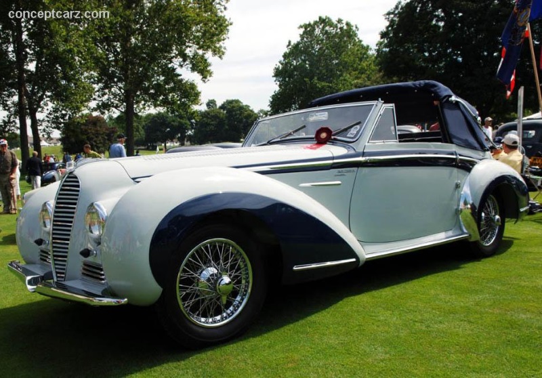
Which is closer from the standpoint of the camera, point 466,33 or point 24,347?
point 24,347

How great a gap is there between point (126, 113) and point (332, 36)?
32.9 m

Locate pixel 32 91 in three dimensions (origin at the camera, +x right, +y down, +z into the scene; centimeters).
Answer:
(-1523, -622, 2836)

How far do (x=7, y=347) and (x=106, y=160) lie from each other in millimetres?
1515

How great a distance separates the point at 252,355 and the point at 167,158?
5.30 ft

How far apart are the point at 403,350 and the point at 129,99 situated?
97.3 ft

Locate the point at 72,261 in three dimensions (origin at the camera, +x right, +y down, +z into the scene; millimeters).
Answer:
(-1396, 507, 3113)

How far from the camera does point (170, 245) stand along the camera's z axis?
2770mm

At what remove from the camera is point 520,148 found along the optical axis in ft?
27.4

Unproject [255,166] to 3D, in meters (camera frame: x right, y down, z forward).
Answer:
(-0.12, -0.18, 3.58)

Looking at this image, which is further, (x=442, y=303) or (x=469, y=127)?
(x=469, y=127)

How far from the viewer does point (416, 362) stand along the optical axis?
2.73 meters

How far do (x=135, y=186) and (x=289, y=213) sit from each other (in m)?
1.13

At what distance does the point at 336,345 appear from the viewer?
3.01m

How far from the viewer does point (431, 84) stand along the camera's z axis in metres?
5.02

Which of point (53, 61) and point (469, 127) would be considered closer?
point (469, 127)

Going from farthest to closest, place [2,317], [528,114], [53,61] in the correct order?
1. [528,114]
2. [53,61]
3. [2,317]

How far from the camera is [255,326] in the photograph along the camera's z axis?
135 inches

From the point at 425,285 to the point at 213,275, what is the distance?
226 cm

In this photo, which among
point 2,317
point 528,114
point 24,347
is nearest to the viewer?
point 24,347

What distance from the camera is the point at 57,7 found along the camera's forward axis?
2516 centimetres

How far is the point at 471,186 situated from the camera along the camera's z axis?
5004mm

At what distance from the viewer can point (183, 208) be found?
2.84 m
